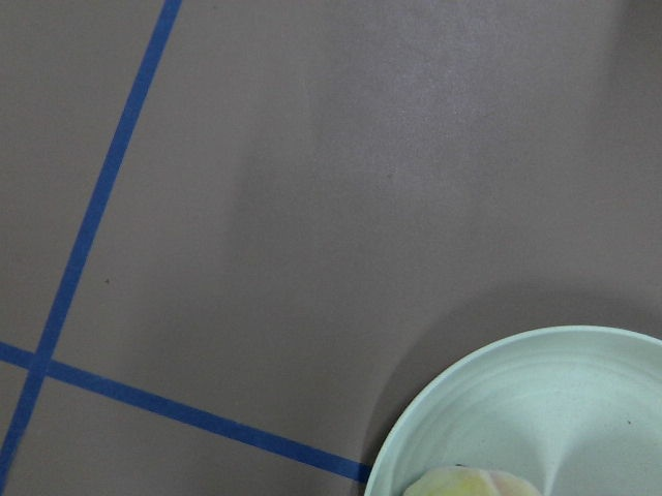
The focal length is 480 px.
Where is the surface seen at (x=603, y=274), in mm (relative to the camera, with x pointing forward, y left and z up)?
(271, -155, -16)

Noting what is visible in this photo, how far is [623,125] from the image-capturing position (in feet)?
0.912

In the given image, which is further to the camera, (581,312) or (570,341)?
(581,312)

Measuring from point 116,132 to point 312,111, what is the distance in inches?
4.60

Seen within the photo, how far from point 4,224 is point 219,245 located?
0.418 ft

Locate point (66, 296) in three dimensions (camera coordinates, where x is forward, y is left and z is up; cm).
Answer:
(27.5, 15.3, -2.9)

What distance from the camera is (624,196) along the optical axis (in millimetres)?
275

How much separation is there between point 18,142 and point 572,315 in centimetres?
33.8

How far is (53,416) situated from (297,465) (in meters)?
0.141

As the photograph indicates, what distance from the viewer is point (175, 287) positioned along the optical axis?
10.81 inches

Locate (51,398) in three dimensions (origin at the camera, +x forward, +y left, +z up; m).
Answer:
(0.271, 0.159, -0.087)

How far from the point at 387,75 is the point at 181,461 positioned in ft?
0.823

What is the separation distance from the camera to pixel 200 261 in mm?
275

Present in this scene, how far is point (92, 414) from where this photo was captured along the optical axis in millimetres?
269

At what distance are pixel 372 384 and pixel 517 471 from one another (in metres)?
0.089

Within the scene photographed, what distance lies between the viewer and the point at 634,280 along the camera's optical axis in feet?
0.889

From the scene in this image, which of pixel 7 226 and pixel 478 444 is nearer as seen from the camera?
pixel 478 444

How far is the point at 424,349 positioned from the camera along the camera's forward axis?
270 millimetres

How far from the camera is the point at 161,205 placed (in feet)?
0.912

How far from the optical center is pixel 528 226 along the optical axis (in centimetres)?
27.4
